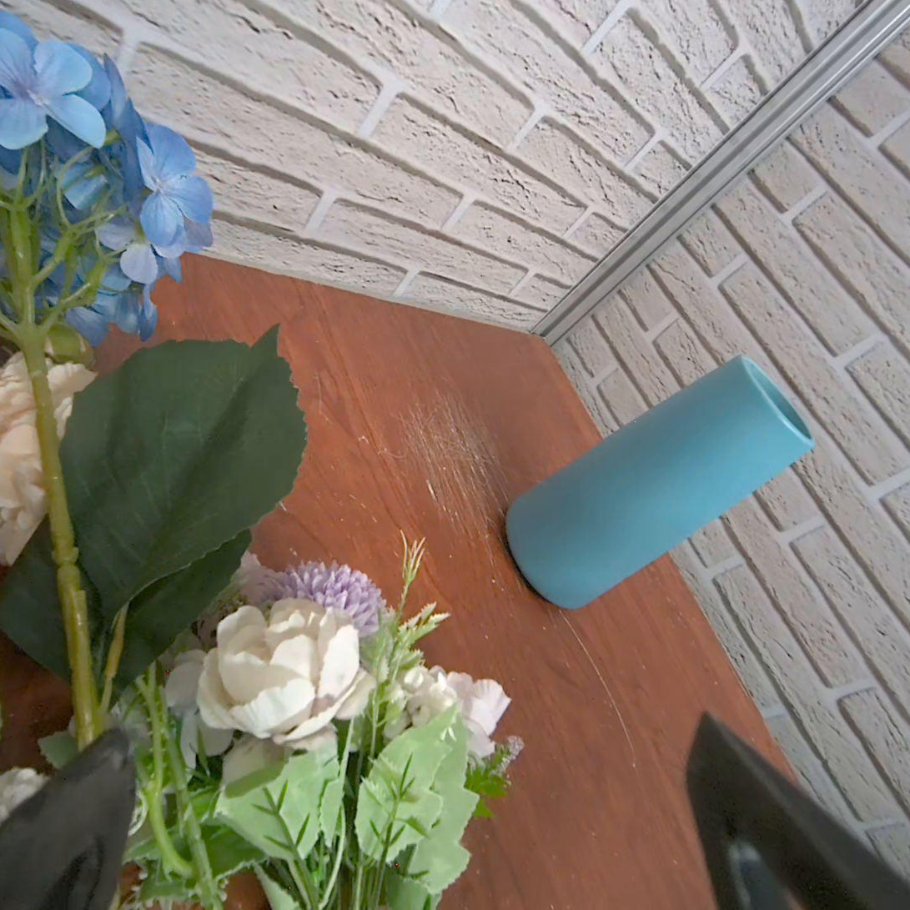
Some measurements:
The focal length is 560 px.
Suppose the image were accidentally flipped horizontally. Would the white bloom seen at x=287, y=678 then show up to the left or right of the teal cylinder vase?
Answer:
right
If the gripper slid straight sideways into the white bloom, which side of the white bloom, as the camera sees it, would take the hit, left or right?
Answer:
right
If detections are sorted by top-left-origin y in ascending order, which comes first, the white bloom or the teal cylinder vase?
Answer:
the teal cylinder vase
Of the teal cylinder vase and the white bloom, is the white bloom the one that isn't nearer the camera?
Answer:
no
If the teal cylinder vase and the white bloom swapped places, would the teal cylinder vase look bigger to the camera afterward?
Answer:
yes
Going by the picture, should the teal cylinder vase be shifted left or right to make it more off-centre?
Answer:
right
